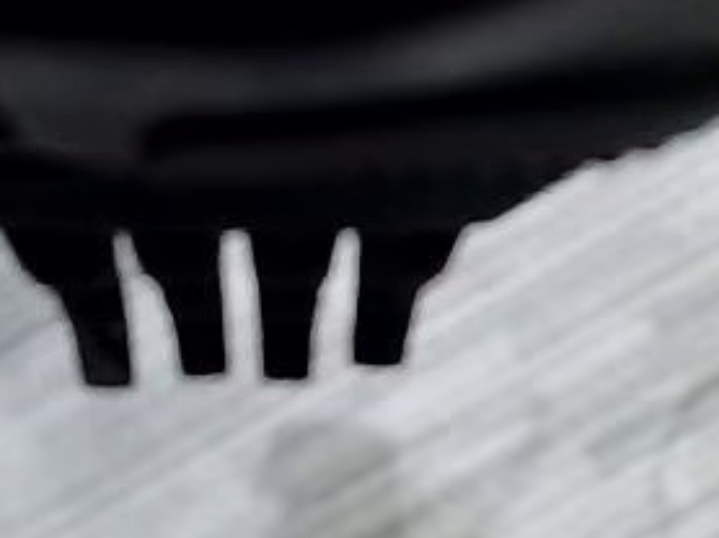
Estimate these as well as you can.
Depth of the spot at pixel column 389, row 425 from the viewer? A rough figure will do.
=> 61 cm
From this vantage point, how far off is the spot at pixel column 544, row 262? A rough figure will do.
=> 65 cm
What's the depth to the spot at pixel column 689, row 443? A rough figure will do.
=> 61 cm
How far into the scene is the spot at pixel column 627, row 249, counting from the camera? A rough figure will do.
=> 65 cm
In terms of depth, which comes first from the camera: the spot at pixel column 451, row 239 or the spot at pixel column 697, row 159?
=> the spot at pixel column 451, row 239
